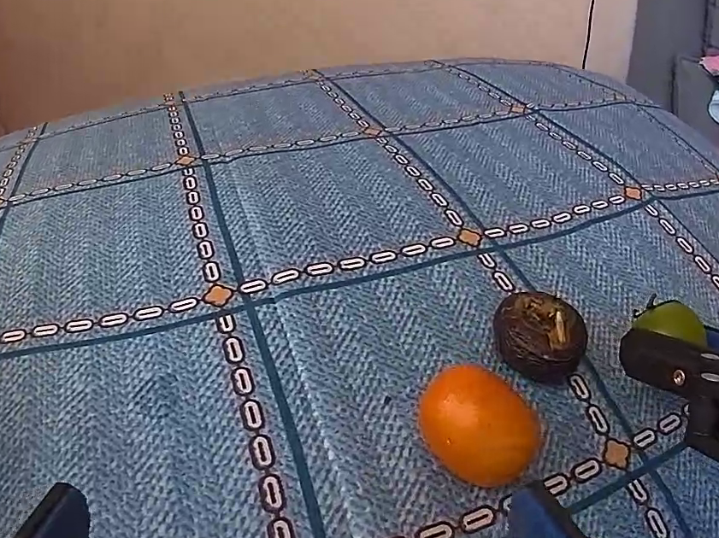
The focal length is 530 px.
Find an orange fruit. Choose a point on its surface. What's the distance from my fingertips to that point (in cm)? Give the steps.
Where the fingertips would meet: at (293, 479), depth ≈ 13.1 cm
Orange fruit: at (478, 423), depth ≈ 14.9 cm
Forward = object depth - fingertip depth = 14.9 - 13.1 = 1.8 cm
Right of the fingertips ≈ 5.5 cm
Down from the fingertips ≈ -1.0 cm
Straight-line distance = √(forward² + right² + down²) = √(1.8² + 5.5² + (-1.0)²) = 5.9 cm
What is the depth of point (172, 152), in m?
0.332
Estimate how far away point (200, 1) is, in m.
0.903
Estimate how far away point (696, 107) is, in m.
1.030
